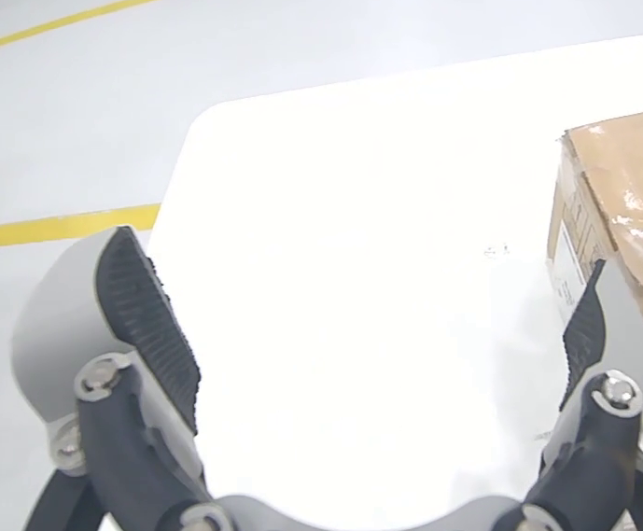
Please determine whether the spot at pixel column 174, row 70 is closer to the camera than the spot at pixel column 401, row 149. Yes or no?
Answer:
no
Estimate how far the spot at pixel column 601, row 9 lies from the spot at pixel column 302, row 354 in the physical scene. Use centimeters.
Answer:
157.9 centimeters
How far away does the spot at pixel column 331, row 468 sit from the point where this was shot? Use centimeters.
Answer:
37.4 centimeters
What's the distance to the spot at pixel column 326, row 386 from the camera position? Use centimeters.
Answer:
40.8 centimeters
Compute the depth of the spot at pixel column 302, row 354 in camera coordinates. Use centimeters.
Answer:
43.0 centimeters
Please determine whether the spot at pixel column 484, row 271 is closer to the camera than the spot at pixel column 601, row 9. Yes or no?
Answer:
yes
